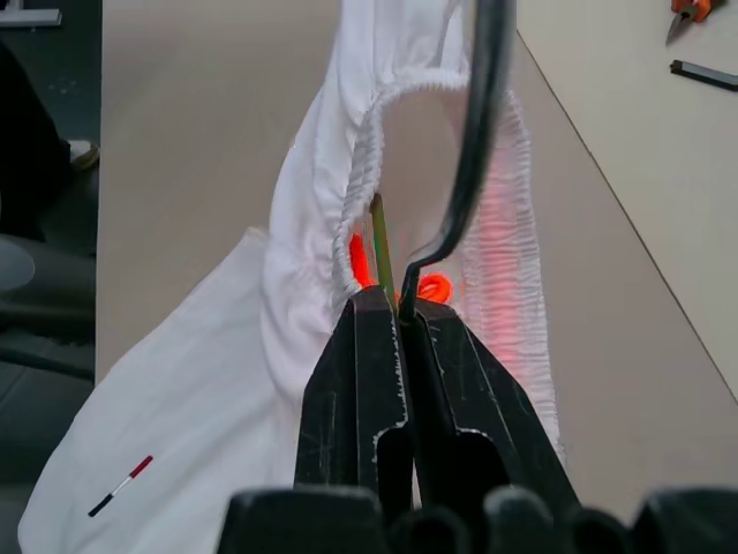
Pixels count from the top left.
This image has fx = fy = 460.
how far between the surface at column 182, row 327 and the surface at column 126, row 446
7.2 cm.
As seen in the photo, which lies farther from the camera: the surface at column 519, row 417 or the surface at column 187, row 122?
The surface at column 187, row 122.
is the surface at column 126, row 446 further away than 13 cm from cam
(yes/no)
Yes.
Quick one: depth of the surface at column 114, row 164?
33.3 cm.
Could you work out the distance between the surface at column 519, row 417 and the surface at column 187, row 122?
36.0 cm.
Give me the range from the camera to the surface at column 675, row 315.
31.4 cm.
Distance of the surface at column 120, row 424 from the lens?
25.3 cm.
